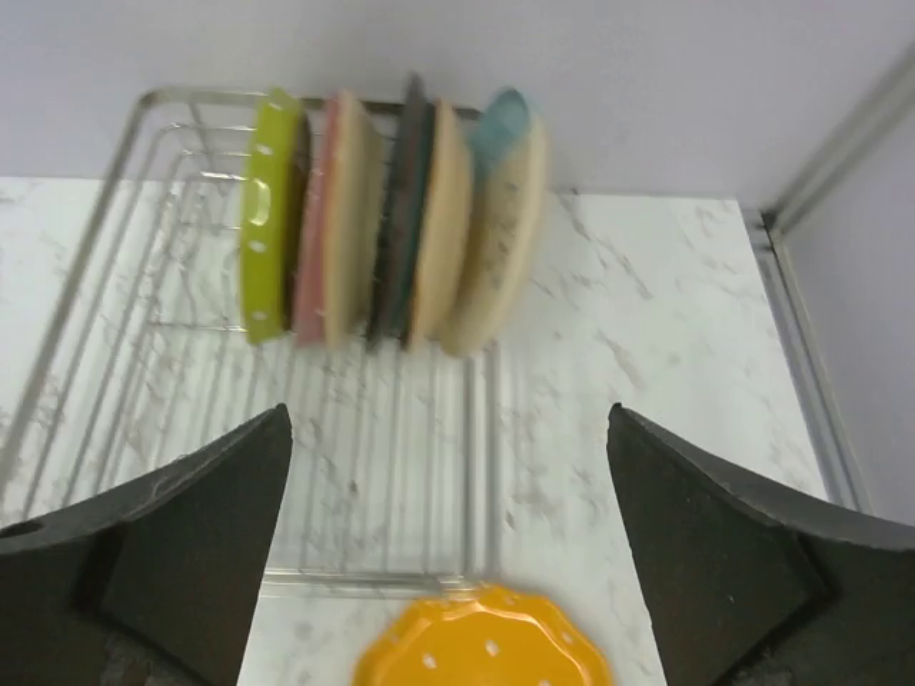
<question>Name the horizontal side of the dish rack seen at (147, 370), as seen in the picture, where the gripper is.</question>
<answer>right</answer>
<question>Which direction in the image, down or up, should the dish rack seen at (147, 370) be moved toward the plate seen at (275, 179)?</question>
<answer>up</answer>
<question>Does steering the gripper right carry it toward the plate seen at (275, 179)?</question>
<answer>no</answer>
